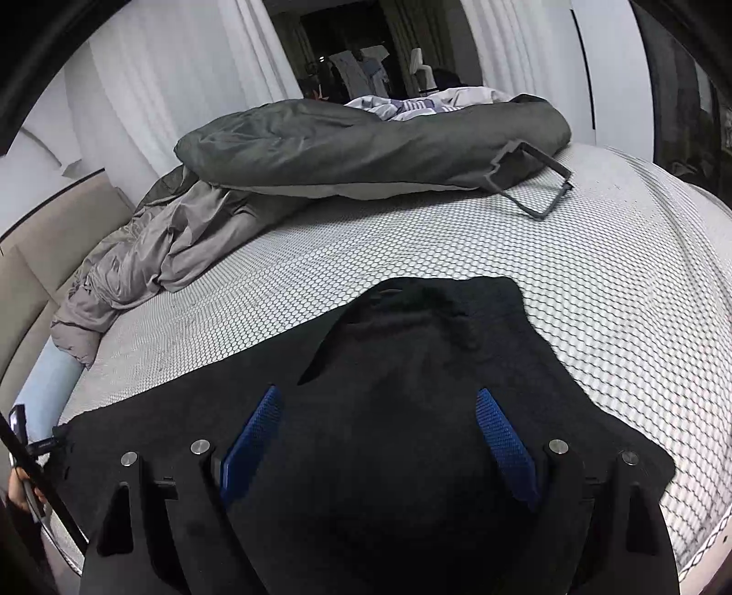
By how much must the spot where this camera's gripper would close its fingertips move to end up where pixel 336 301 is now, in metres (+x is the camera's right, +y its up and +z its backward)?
(-0.048, 0.051, -0.208)

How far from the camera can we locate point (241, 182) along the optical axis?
0.486m

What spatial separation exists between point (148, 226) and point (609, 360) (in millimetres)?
941

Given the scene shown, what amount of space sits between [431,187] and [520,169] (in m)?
0.159

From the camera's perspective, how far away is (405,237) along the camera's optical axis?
1.305ft

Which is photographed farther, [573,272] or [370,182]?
[370,182]

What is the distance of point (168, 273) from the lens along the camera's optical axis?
0.561m

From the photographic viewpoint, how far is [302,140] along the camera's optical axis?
42.3cm

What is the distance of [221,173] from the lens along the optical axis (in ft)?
1.621

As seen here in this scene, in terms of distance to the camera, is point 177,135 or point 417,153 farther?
point 177,135

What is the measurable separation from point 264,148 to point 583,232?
561 mm

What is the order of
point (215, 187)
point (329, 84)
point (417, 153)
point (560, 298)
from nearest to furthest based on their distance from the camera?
point (560, 298) < point (417, 153) < point (215, 187) < point (329, 84)

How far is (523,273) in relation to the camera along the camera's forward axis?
271mm

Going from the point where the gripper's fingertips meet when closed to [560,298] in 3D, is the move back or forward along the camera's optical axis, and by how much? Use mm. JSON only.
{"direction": "forward", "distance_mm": 104}

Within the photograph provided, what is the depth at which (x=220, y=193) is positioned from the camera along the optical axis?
54.1 cm

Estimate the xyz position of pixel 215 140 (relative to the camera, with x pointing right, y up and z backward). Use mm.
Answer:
(-396, 431, -517)

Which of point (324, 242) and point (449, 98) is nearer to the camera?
point (324, 242)

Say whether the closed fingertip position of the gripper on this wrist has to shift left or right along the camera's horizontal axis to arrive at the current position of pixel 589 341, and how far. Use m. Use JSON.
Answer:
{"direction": "right", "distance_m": 0.184}

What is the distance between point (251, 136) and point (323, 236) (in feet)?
1.113

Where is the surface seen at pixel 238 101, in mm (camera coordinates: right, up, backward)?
(-806, 1251, -1156)

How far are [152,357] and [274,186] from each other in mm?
392

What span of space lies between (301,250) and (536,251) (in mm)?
369

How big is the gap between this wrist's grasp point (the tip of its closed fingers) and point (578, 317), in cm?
20.6

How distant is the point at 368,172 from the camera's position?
407mm

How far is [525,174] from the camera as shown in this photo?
15.26 inches

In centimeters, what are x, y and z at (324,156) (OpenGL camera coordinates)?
(-8.3, 25.7, -40.3)

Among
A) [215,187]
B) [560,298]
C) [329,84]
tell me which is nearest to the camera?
[560,298]
